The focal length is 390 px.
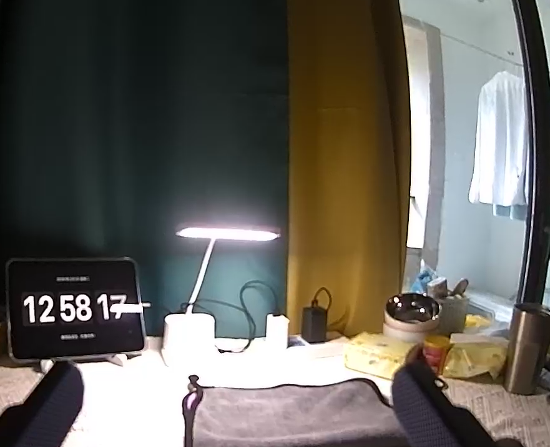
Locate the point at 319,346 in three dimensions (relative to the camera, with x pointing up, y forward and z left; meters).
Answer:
(-0.236, 0.712, -0.090)

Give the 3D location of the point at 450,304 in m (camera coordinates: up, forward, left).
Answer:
(-0.162, 0.744, -0.379)

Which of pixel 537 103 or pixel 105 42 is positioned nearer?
pixel 105 42

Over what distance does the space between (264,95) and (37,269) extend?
518 millimetres

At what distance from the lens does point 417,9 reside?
2.305 m

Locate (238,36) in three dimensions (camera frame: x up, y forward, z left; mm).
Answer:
(357, 665, 61)

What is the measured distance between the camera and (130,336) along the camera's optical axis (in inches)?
24.41

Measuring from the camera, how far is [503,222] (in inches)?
92.95

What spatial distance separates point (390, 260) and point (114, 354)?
58.1 centimetres

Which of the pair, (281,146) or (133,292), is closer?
(133,292)

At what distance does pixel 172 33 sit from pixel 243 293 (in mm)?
519

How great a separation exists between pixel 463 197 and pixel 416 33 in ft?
3.967

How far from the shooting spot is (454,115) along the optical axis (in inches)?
95.52

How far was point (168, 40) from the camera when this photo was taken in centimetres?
63.6

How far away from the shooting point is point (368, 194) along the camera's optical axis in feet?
2.438

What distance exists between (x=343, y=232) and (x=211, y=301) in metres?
0.295

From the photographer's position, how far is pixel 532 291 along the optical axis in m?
1.119

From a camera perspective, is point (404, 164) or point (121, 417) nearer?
point (121, 417)

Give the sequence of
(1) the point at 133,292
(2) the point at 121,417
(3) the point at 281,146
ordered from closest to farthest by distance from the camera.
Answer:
(2) the point at 121,417 < (1) the point at 133,292 < (3) the point at 281,146

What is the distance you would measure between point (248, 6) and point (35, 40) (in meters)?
0.414

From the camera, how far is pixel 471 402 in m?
0.515

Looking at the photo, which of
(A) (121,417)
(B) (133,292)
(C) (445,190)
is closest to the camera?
(A) (121,417)

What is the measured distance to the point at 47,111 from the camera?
58.9 cm
